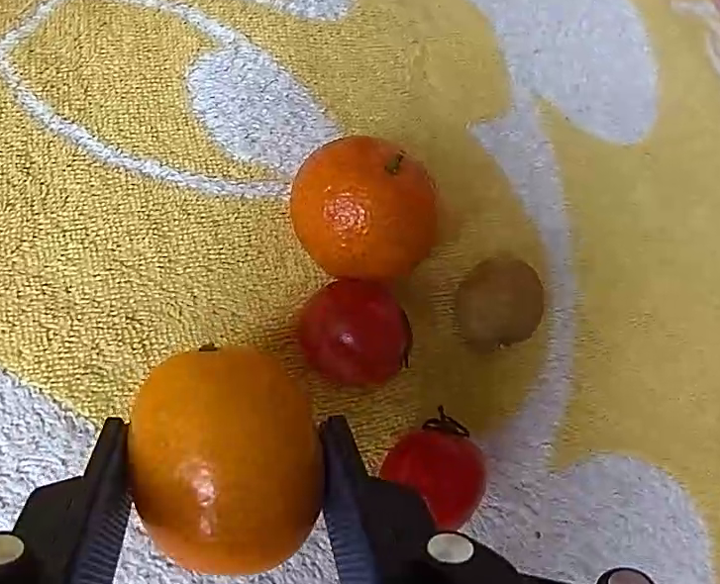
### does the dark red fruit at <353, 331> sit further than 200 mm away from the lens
nope

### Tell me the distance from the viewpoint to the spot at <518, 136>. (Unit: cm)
22.4 cm

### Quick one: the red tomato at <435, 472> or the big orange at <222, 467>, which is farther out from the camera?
the red tomato

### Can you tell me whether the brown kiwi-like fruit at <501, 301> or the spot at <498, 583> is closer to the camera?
the spot at <498, 583>

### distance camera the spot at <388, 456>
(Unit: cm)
15.0 cm

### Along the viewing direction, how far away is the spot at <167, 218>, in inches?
6.3 in

